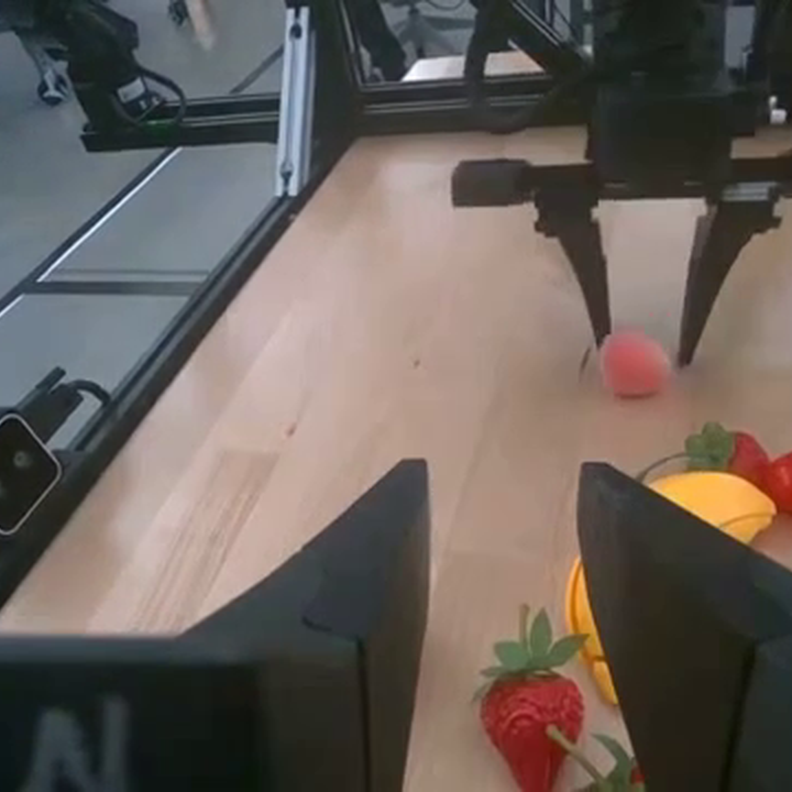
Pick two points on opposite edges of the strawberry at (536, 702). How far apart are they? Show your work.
Actual size: about 3.4 cm
Edge pixels: (485, 677), (581, 725)
Size in the image = sqrt((581 - 485)^2 + (725 - 677)^2) = 107 px
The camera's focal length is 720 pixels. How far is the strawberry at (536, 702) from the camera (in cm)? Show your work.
Distance = focal length * actual size / size in the image = 720 * 3.4 / 107 = 22.9 cm
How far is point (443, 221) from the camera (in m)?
0.506
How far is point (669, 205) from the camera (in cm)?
47.3
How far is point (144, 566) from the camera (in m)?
0.318
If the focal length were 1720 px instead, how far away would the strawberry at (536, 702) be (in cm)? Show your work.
Distance = focal length * actual size / size in the image = 1720 * 3.4 / 107 = 54.7 cm
